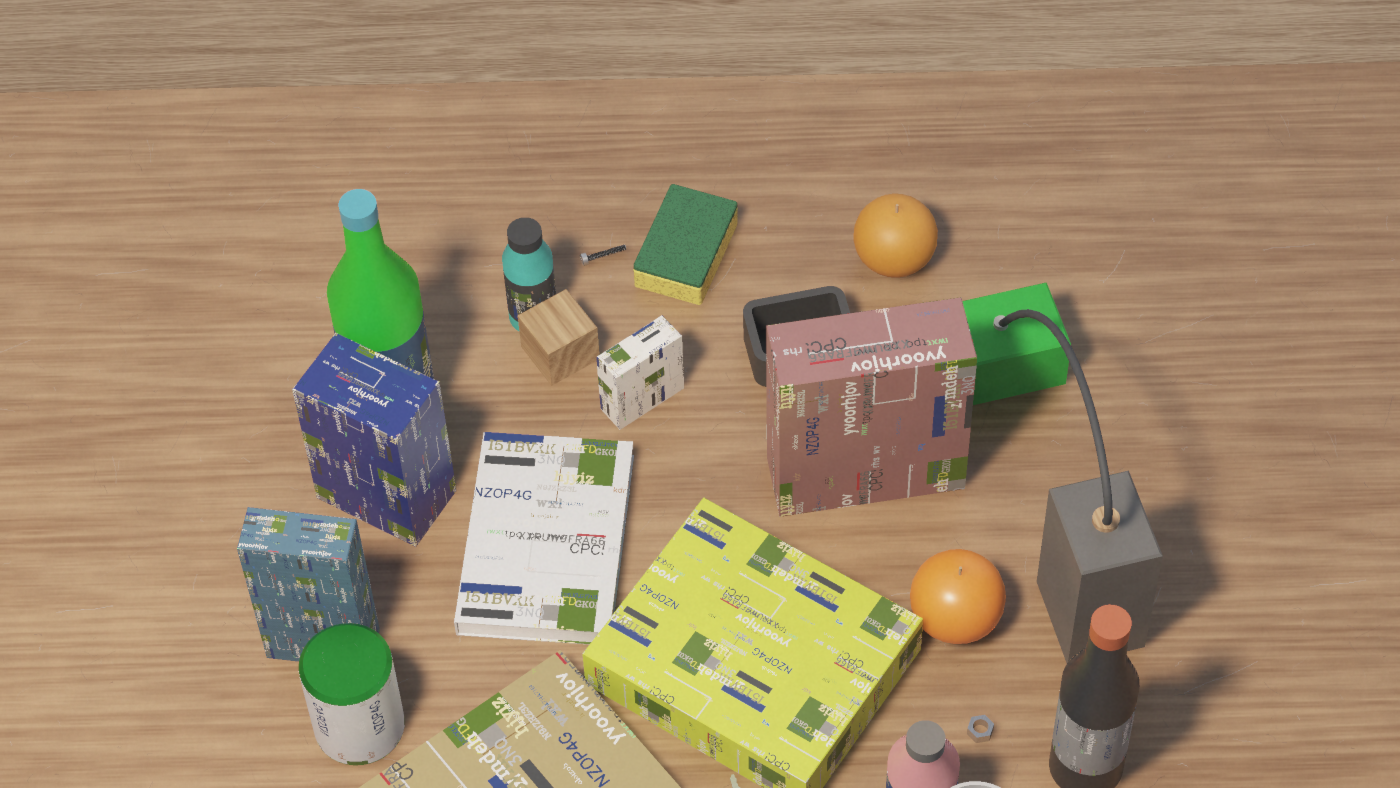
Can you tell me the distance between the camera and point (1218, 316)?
109.91 inches

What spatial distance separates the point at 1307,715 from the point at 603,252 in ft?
2.45

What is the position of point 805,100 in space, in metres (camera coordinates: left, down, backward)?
(-0.098, -0.273, -2.938)

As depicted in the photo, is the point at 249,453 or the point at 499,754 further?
the point at 249,453

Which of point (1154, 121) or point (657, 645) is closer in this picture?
point (657, 645)

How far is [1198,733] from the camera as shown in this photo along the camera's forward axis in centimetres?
256.2

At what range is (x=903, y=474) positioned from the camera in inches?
104.72

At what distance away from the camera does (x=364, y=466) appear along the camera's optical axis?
260.5 cm

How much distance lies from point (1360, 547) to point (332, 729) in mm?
871

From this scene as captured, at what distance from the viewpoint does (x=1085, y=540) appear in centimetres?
249.1

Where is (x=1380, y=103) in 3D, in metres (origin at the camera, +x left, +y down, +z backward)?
(-0.630, -0.269, -2.922)

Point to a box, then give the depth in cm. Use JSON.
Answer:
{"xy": [869, 405], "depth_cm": 256.4}

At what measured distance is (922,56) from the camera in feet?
12.71

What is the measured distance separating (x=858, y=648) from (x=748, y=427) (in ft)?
0.88

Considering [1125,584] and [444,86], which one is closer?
[1125,584]

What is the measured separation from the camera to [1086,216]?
285.6 centimetres

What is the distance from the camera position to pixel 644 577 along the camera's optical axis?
259.3cm

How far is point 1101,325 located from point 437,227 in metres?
0.60

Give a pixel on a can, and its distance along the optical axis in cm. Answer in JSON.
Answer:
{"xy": [352, 693], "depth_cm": 247.3}
